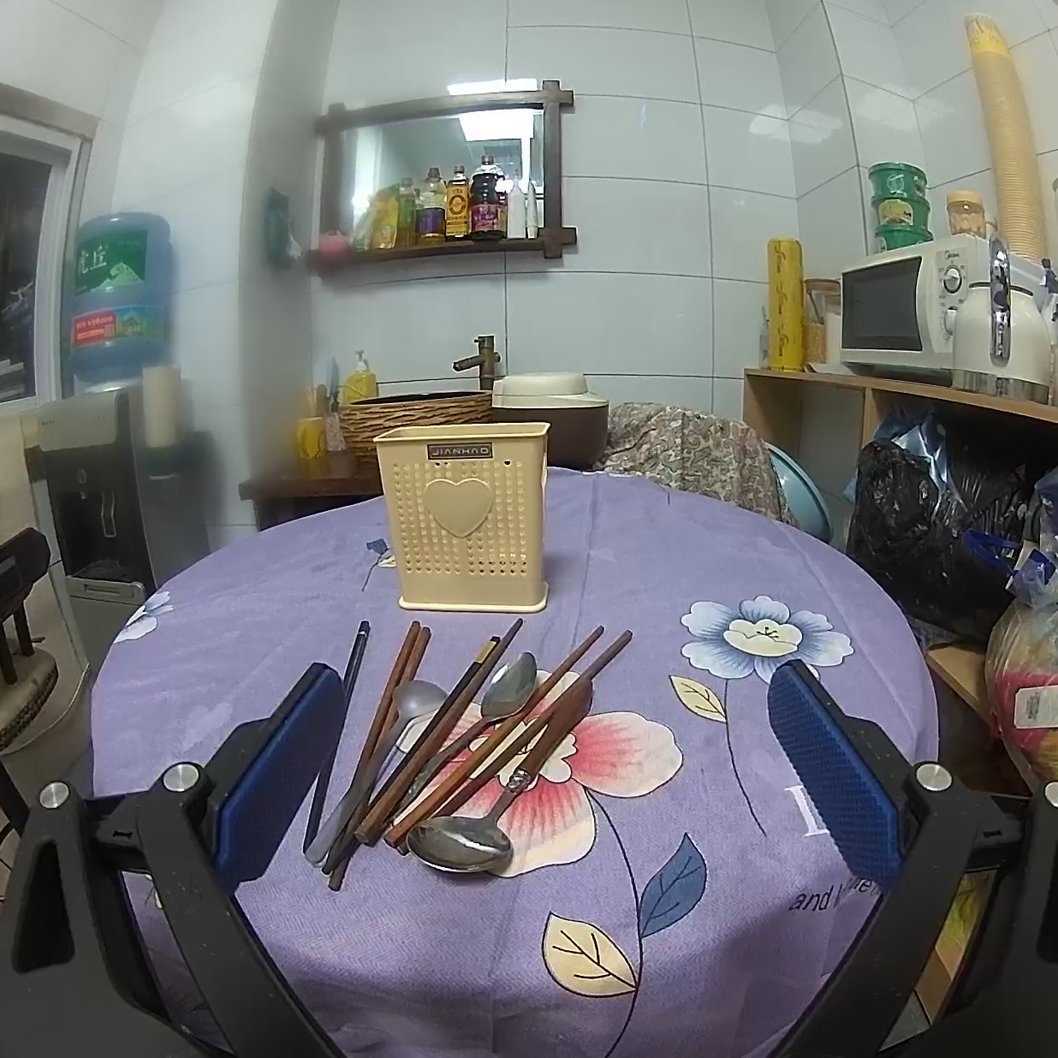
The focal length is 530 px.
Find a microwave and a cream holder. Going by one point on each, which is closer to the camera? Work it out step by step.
Microwave: at (908, 314), depth ≈ 77.5 cm
Cream holder: at (463, 515), depth ≈ 42.4 cm
Compare the depths: 42.4 < 77.5
Closer: cream holder
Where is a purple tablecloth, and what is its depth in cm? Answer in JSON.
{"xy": [725, 905], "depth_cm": 17.1}
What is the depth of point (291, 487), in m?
1.036
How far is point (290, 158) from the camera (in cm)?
107.0
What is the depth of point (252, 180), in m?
0.915
